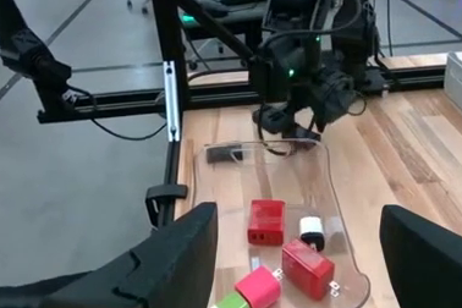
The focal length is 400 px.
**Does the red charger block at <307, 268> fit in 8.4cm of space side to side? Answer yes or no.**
yes

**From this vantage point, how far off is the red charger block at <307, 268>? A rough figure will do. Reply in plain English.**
From the look of it, the red charger block at <307, 268> is 43cm from the camera.

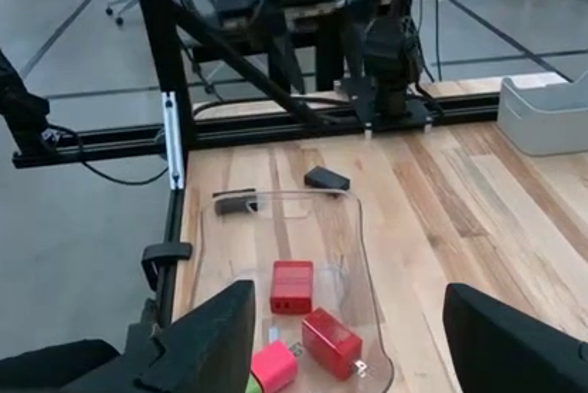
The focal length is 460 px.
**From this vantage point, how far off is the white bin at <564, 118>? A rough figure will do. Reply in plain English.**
From the look of it, the white bin at <564, 118> is 70cm from the camera.

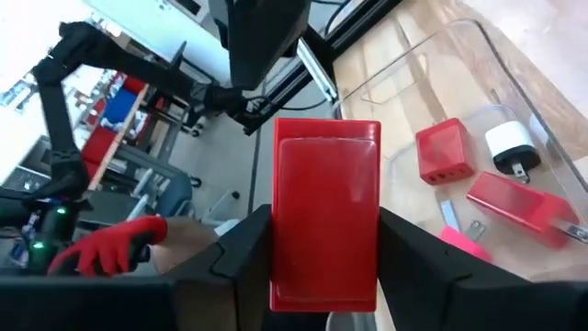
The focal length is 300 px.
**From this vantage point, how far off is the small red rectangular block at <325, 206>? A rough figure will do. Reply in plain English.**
From the look of it, the small red rectangular block at <325, 206> is 9cm from the camera.

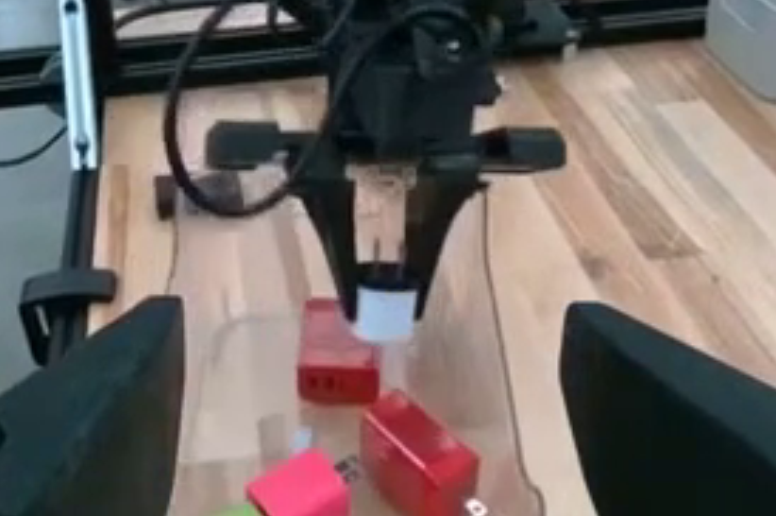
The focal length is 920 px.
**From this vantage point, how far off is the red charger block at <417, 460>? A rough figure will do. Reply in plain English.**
From the look of it, the red charger block at <417, 460> is 43cm from the camera.

